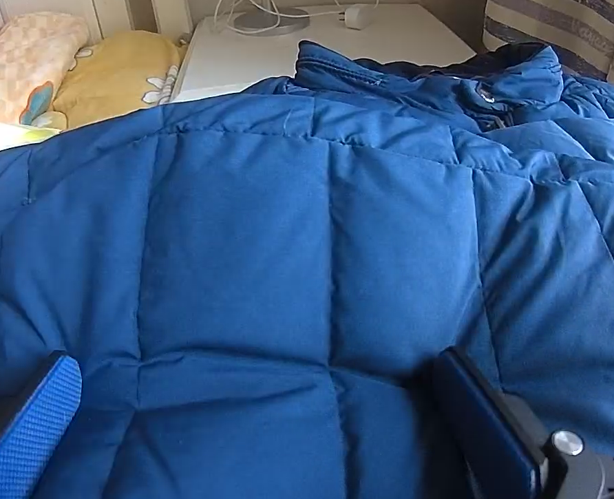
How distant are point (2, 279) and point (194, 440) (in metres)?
0.074

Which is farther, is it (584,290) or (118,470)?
(584,290)

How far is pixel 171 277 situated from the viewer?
0.106m

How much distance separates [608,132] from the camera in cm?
17.9

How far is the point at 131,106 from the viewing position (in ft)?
1.936

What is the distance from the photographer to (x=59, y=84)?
626 millimetres

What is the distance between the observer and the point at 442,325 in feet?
0.355

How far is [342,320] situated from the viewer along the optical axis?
10.6cm

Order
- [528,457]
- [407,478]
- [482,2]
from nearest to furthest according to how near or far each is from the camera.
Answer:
[528,457] < [407,478] < [482,2]

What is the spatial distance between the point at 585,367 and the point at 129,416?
119mm

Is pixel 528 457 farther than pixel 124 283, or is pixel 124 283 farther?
pixel 124 283

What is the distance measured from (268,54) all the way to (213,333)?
0.659 metres

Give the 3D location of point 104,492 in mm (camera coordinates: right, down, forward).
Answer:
(-44, 55, 76)

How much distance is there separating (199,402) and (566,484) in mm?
82

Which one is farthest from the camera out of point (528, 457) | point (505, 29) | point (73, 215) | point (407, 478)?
point (505, 29)

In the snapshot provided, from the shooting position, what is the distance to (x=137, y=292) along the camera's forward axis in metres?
0.104

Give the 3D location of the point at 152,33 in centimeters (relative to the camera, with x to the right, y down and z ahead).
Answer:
(-32.4, -47.0, 79.4)

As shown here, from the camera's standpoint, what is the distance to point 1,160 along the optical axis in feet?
0.419

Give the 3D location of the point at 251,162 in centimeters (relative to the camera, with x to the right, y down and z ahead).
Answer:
(-1.6, -2.5, 12.1)

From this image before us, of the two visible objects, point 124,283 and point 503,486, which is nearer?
point 503,486

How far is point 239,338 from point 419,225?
2.31 inches

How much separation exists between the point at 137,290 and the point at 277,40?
2.320 feet

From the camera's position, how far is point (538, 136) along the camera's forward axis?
17.4cm
